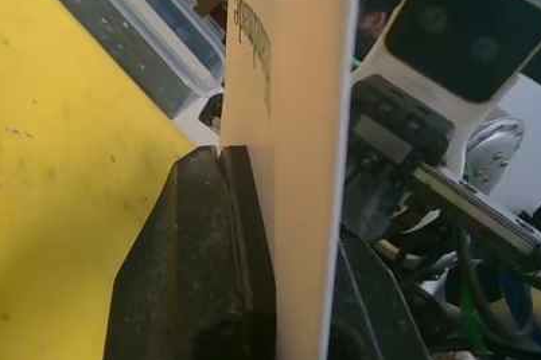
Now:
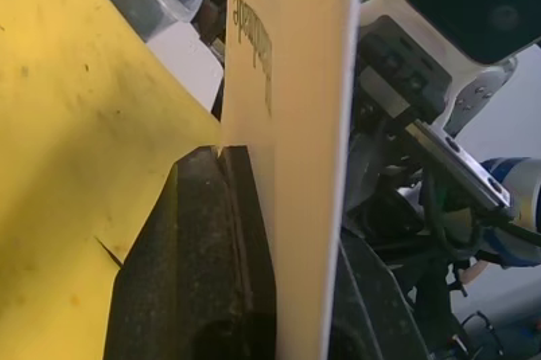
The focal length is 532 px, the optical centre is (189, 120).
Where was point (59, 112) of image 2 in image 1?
[85, 209]
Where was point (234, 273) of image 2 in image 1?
on the gripper
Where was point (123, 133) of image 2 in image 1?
hidden
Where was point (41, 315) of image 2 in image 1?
out of view
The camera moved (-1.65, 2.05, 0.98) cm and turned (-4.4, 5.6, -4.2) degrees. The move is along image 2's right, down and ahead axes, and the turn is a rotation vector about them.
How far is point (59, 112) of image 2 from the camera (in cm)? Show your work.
Match in image 1: (85, 209)
Lens distortion: small
With the camera's turn undone = (85, 209) rotated by (4.4, -5.6, 4.2) degrees = (26, 159)
Disparity in y = 159 - 112 = 47 px
Pixels from centre = 159 - 120 = 39 px
Depth = (focal length × move down - pixels from centre × move ahead) / disparity = (532 × 2.05 - 39 × 0.98) / 47 = (1090.6 - 38.22) / 47 = 1052.38 / 47 = 22.4 cm
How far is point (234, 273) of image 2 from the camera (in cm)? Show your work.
Match in image 1: it moves with the camera, so can't triangulate
Depth ≈ 6.2 cm
